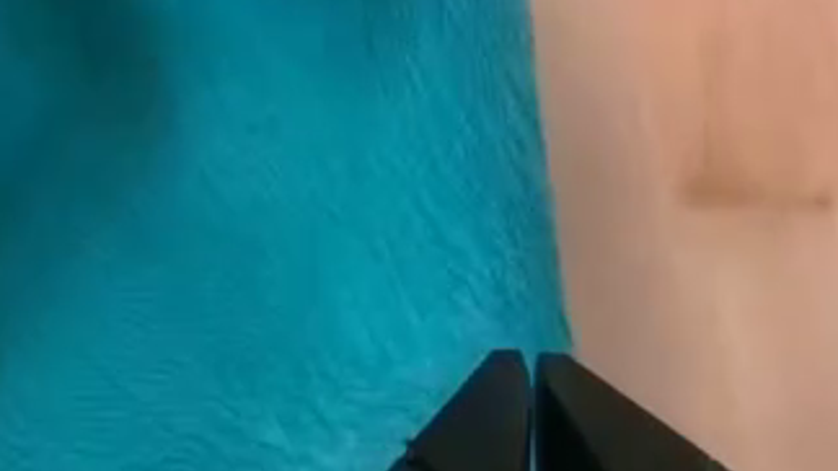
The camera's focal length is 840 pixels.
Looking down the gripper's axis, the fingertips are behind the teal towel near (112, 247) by 0.036 m.
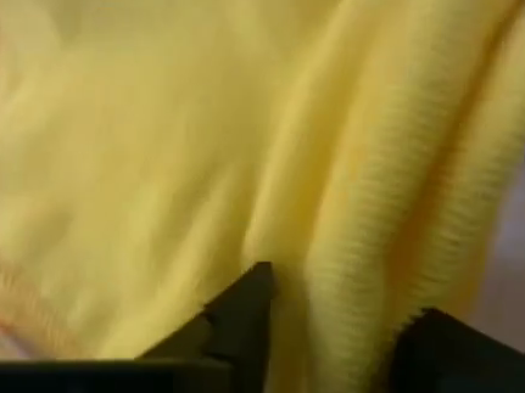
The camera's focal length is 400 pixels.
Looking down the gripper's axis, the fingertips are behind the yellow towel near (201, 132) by 0.037 m.
